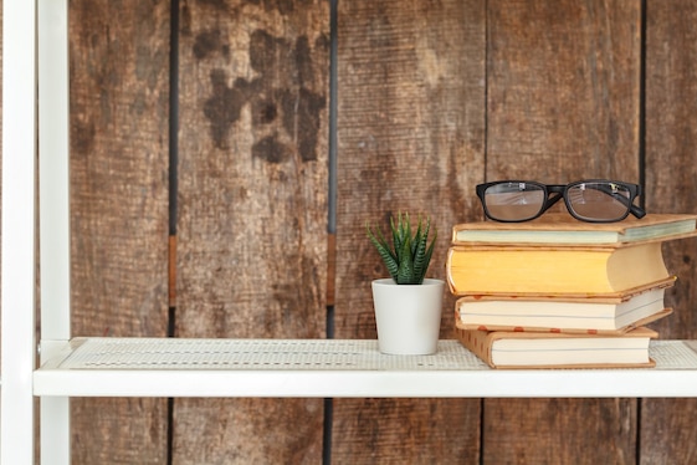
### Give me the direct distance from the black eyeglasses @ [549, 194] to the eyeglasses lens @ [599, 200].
0.05m.

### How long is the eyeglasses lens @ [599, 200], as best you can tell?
0.06m.

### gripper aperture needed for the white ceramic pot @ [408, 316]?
0.06m.

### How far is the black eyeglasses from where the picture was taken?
1.36m.

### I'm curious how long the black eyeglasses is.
0.14m.

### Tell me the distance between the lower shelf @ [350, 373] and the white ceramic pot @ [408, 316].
0.09m.

